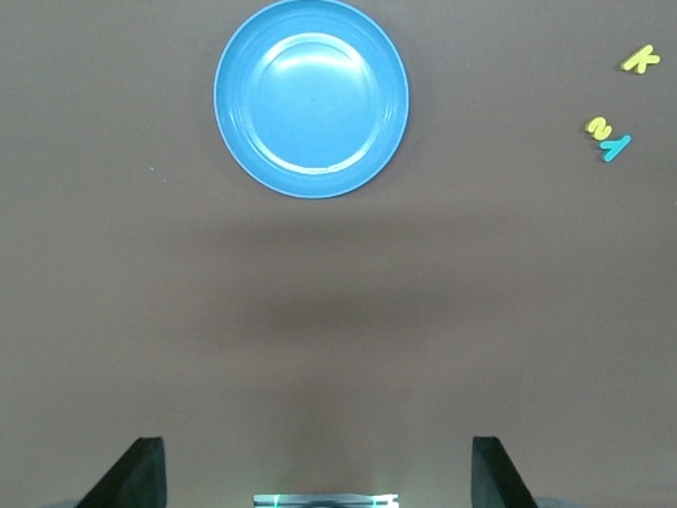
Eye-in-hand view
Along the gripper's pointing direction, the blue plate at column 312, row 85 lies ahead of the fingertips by 39.4 centimetres.
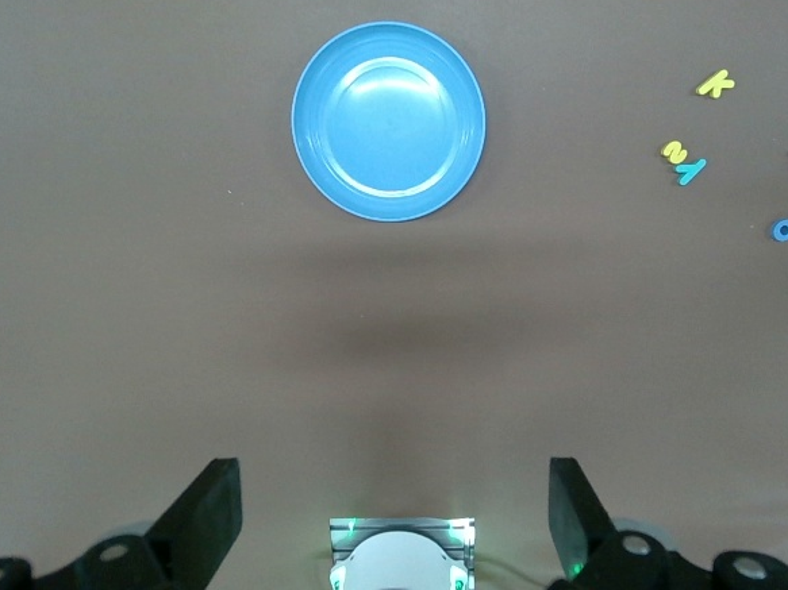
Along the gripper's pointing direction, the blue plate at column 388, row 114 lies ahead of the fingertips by 40.1 centimetres.
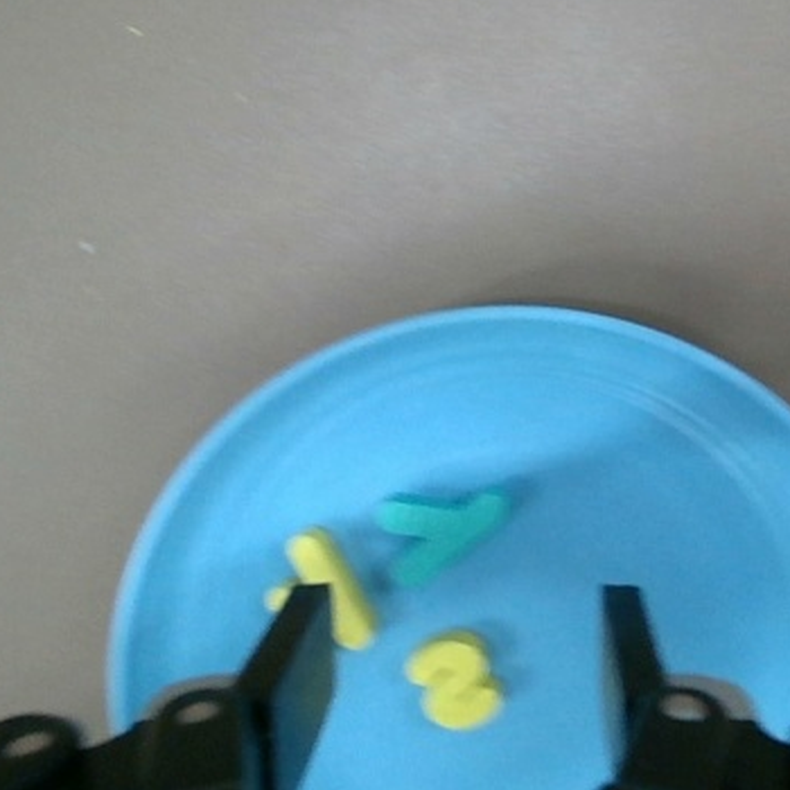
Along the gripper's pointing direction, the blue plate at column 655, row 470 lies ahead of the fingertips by 6.4 centimetres.
